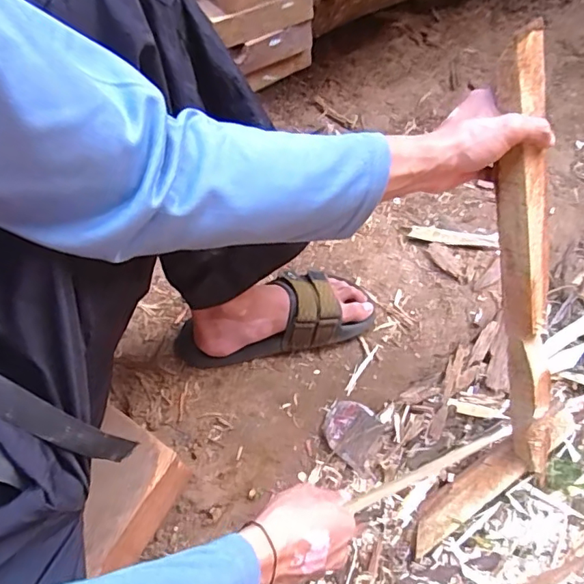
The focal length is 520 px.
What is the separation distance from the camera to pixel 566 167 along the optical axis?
0.932 meters

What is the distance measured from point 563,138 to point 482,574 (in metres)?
0.793

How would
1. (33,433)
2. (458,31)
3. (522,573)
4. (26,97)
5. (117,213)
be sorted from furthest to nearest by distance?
(458,31) > (522,573) > (33,433) > (117,213) > (26,97)

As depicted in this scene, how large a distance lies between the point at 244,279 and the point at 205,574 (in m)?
0.316

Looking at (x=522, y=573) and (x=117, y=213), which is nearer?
(x=117, y=213)

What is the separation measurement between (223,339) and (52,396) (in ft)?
0.945

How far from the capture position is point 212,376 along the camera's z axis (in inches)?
27.44

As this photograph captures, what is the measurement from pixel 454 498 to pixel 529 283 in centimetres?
30.9

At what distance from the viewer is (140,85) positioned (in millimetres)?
344

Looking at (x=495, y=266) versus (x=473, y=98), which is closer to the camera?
(x=473, y=98)

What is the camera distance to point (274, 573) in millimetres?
407

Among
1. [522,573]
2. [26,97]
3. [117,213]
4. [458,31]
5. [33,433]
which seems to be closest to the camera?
[26,97]

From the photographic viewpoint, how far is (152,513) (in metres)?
0.554

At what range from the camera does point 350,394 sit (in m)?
0.708

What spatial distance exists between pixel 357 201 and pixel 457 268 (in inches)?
15.78

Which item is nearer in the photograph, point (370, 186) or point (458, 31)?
point (370, 186)

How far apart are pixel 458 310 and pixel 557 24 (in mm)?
746

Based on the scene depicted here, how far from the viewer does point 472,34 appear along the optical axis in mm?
1048

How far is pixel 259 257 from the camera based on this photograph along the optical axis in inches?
22.35

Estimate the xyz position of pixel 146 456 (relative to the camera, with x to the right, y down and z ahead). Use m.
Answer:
(-0.150, 0.172, 0.541)

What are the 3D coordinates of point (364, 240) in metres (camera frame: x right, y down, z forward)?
(0.114, -0.079, 0.804)

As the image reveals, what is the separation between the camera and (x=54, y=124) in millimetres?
285

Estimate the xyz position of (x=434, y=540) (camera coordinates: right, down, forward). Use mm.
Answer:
(181, 317, 630)
